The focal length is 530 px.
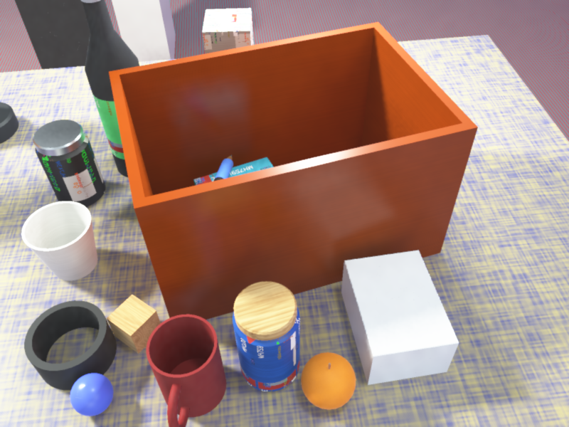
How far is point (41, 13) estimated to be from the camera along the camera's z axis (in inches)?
80.82

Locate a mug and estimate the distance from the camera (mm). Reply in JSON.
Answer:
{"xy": [185, 355], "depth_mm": 635}

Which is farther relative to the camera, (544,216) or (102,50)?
(544,216)

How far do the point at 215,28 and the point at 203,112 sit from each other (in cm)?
13.0

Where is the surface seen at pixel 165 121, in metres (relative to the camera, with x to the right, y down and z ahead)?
(-0.168, -0.130, 0.754)

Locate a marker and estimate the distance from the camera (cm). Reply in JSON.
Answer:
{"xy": [225, 169], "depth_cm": 73.8}

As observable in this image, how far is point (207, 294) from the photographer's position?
2.134 feet

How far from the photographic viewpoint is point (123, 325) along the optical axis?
63.5 cm

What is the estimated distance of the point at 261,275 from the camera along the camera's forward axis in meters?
0.658

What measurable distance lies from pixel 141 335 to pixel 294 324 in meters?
0.207

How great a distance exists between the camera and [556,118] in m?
2.437

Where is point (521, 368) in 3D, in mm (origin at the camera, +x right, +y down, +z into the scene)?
(280, 183, 631)

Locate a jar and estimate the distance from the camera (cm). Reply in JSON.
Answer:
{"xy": [69, 162], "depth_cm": 76.0}

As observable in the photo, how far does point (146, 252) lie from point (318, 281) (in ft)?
0.831

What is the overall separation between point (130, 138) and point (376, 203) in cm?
29.1

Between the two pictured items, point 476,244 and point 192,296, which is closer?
point 192,296

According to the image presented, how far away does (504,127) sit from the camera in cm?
94.5

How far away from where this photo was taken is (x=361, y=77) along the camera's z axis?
81.1 centimetres

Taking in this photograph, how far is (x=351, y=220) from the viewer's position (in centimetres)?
63.8

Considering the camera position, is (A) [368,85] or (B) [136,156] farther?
(A) [368,85]

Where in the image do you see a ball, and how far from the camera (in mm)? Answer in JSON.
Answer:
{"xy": [92, 394], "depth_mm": 576}
